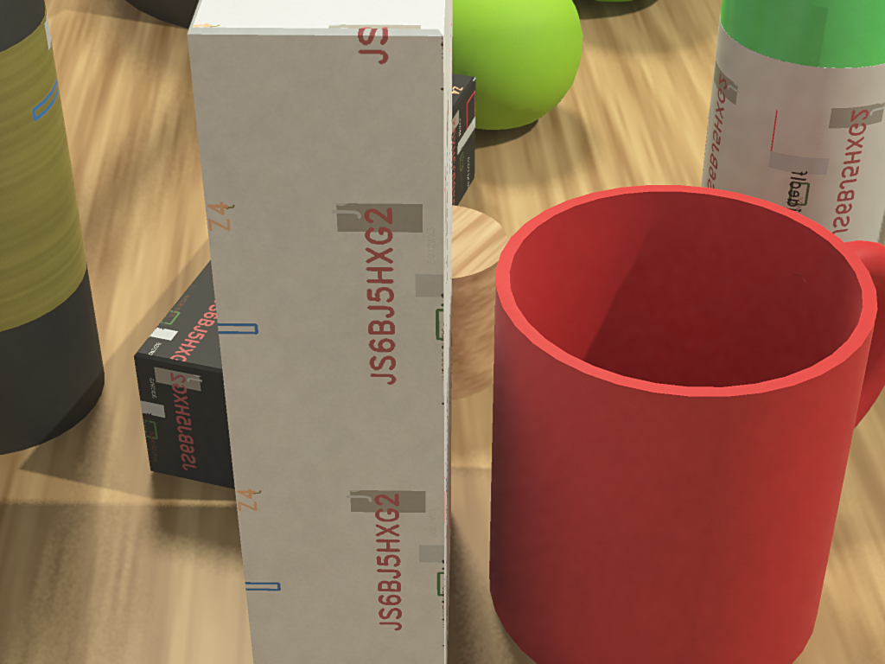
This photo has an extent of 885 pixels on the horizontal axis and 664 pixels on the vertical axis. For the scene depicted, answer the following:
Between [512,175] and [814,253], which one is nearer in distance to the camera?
[814,253]

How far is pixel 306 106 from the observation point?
243mm

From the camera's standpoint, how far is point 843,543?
1.303ft

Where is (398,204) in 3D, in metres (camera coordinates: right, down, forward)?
(-0.007, -0.021, 0.253)

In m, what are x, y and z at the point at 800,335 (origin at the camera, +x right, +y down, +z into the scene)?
(0.084, 0.001, 0.366)

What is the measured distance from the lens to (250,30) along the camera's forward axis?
23.6 centimetres

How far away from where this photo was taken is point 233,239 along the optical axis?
0.26 m

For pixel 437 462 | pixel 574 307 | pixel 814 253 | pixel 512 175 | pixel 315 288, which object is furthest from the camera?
pixel 512 175

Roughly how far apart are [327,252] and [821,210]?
20.4 centimetres

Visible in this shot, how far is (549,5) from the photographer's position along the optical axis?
543 mm

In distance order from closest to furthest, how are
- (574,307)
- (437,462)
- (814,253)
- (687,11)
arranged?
(437,462) → (814,253) → (574,307) → (687,11)

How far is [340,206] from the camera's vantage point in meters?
0.25

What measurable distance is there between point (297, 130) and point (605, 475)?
0.364ft

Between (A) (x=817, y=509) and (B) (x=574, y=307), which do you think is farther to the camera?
(B) (x=574, y=307)

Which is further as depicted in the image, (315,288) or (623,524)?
(623,524)

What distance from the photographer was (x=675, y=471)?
31.3 centimetres

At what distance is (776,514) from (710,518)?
1.5 cm

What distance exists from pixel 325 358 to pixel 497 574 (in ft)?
0.38

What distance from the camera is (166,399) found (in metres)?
0.40

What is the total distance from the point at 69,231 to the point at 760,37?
188mm

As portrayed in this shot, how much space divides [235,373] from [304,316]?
1.8 centimetres

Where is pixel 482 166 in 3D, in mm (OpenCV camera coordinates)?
(14, -59, 554)

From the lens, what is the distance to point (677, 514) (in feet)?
1.05
